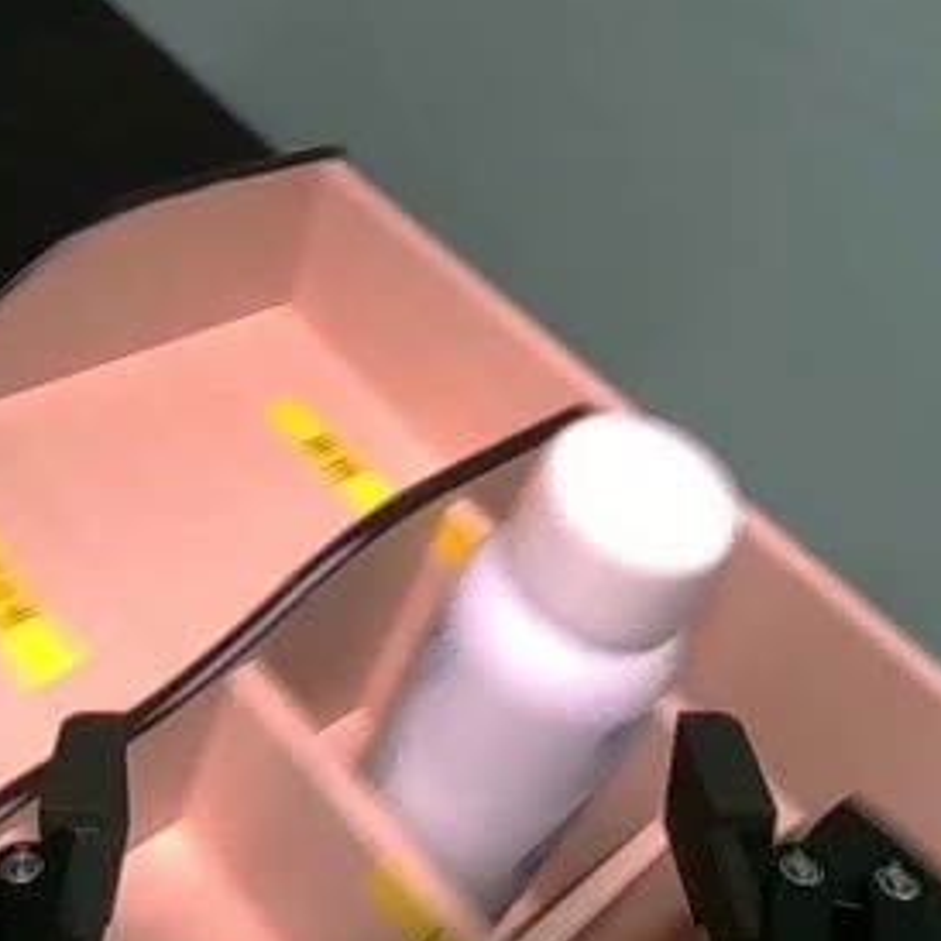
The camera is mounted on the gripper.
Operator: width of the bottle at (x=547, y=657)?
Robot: About 1.6 inches.
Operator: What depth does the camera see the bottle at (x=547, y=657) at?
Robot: About 9.2 inches.
